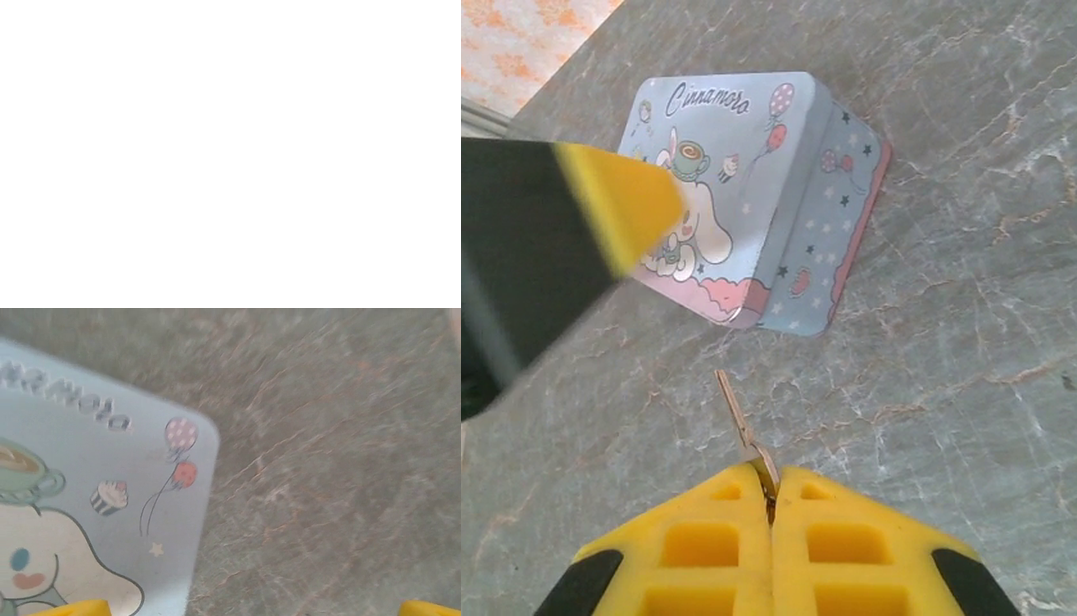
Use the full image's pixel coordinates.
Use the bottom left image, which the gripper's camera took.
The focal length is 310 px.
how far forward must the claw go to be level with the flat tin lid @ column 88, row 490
0.048 metres
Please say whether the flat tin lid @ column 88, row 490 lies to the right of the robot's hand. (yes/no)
no
